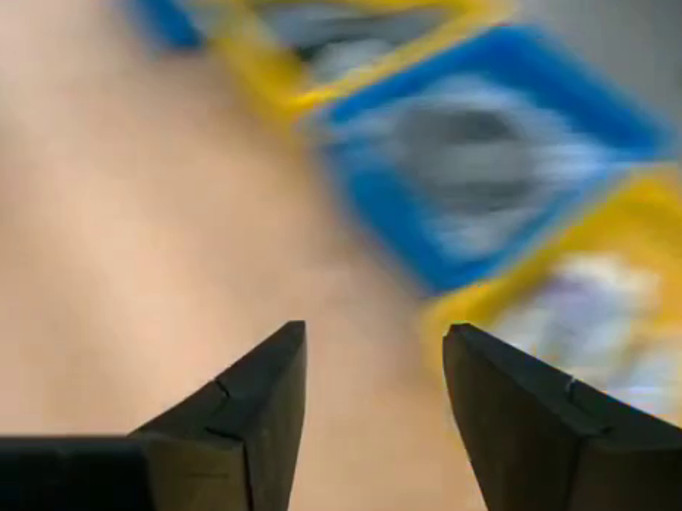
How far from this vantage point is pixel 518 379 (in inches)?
2.96

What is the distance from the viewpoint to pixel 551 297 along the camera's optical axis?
0.870 feet

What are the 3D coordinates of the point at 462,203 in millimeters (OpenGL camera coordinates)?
(64, 28, -256)

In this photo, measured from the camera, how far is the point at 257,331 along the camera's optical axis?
0.789 ft

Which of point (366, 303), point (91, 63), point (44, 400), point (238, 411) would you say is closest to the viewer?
point (238, 411)

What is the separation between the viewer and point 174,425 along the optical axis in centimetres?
6.0

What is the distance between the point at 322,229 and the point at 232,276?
59mm

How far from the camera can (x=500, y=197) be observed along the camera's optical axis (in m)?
0.26

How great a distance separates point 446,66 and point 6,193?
10.59 inches

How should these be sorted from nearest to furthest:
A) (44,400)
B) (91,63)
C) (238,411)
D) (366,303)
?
(238,411) < (44,400) < (366,303) < (91,63)

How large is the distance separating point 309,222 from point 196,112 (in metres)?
0.11

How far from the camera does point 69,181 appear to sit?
266mm

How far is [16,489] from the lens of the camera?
0.04m

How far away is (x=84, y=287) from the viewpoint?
23.7 centimetres

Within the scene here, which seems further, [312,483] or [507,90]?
[507,90]

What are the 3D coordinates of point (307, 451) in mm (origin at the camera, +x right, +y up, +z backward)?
(-15, -90, -216)

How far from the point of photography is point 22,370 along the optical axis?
0.697 ft

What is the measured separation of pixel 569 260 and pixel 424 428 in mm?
132

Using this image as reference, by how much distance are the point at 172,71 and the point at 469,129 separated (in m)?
0.20

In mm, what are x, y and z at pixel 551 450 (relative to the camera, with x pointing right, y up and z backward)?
(28, -26, -65)

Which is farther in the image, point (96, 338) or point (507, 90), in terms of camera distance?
point (507, 90)

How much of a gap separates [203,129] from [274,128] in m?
0.04

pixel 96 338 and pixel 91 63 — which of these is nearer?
pixel 96 338
